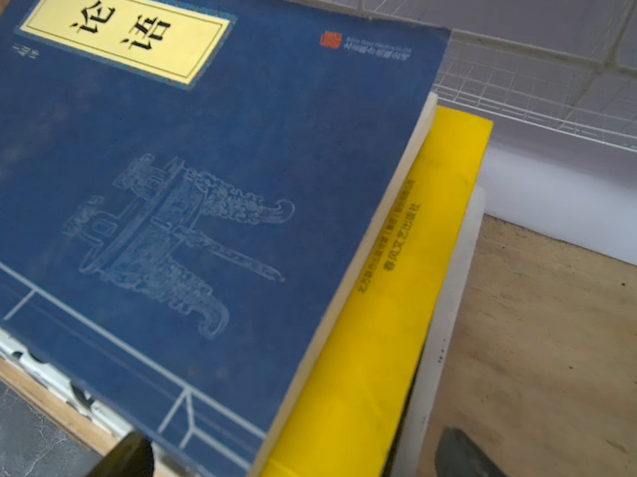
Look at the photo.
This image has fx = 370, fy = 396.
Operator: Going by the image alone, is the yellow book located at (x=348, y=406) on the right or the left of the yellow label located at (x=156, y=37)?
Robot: right
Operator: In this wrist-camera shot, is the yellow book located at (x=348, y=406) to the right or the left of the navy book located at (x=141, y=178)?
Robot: right
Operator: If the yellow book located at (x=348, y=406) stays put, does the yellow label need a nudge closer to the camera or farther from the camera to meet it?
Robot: closer
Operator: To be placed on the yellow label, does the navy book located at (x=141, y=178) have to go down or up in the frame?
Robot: up
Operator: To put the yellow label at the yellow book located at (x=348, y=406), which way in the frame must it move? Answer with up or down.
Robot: down
